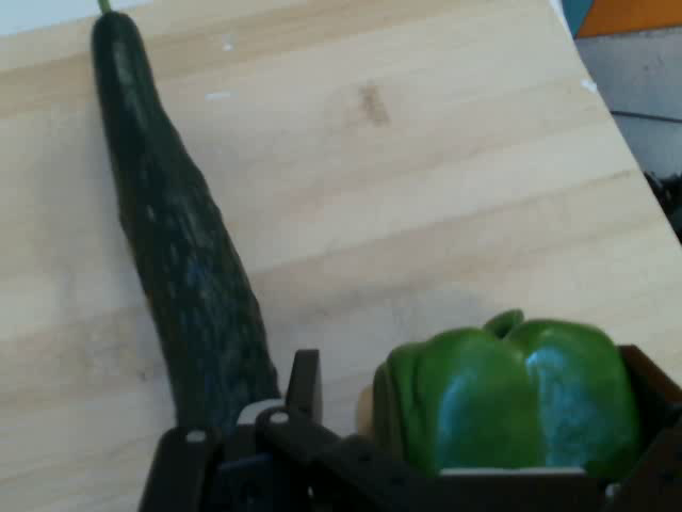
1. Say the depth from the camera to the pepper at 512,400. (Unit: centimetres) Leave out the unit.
17
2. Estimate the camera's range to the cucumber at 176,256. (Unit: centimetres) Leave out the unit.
21
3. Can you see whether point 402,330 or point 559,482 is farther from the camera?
point 402,330
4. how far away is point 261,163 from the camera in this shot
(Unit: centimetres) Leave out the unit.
27
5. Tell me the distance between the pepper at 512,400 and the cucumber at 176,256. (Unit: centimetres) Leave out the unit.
11
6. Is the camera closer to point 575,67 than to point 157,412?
no
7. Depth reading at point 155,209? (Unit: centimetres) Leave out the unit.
22
